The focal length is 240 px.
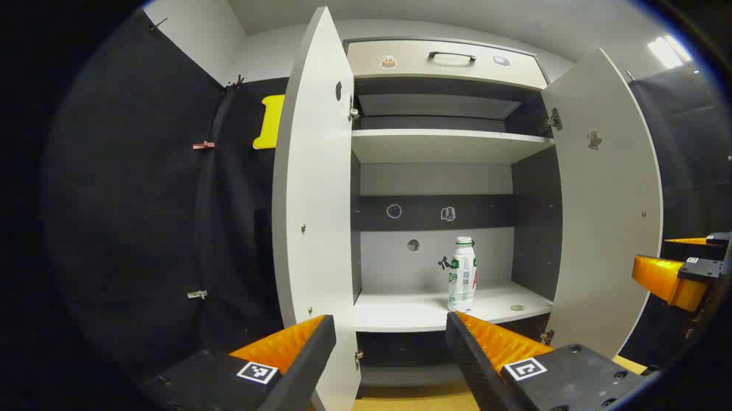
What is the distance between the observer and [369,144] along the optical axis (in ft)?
1.774

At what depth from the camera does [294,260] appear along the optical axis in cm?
20.1

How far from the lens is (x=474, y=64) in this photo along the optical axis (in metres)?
0.436

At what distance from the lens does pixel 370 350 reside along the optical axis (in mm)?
621

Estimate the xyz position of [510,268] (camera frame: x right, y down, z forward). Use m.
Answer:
(0.486, 0.247, 0.664)

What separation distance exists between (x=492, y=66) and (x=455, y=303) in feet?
2.220

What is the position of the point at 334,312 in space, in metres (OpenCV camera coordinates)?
(-0.049, 0.175, 0.305)

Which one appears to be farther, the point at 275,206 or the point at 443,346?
the point at 443,346

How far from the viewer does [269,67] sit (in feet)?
3.381

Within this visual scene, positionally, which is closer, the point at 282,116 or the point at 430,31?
the point at 282,116

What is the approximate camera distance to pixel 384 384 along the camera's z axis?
1.449 feet

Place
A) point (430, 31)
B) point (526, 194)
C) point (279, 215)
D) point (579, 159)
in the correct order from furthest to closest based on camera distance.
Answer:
point (430, 31), point (526, 194), point (579, 159), point (279, 215)

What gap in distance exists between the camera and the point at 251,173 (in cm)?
94.5

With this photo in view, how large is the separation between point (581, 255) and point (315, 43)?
61.8 cm

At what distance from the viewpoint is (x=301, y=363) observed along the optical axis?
8.8cm

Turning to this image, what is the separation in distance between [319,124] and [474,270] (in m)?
0.459

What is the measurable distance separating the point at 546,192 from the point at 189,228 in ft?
4.154

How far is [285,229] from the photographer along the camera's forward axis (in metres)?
0.191

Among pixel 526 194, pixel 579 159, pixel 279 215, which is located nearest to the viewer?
pixel 279 215

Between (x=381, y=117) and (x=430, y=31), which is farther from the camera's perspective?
(x=430, y=31)

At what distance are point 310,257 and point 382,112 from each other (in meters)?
0.616

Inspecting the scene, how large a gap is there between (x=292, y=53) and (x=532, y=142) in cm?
131.9

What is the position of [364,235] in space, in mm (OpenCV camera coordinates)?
(-7, 106, 725)
